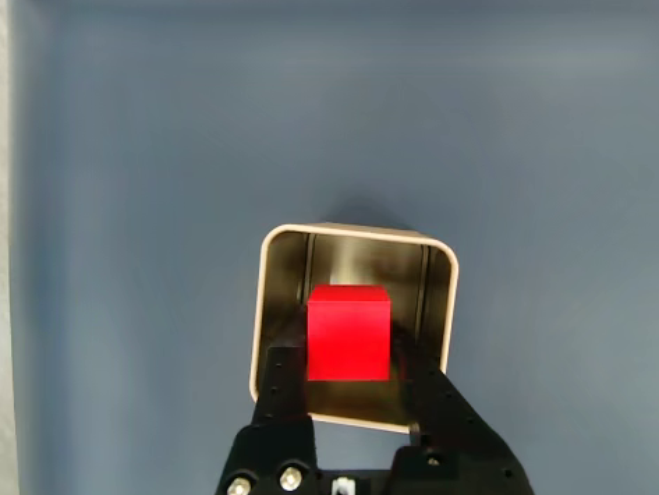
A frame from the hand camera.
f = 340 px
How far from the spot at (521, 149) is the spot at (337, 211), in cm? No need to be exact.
10 centimeters.
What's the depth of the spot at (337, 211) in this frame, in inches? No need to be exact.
7 inches.
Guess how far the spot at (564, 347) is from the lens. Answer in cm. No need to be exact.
18 centimeters.
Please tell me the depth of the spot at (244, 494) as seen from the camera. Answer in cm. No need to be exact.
8 centimeters.
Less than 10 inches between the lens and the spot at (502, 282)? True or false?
True.
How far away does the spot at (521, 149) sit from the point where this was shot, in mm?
173 millimeters.
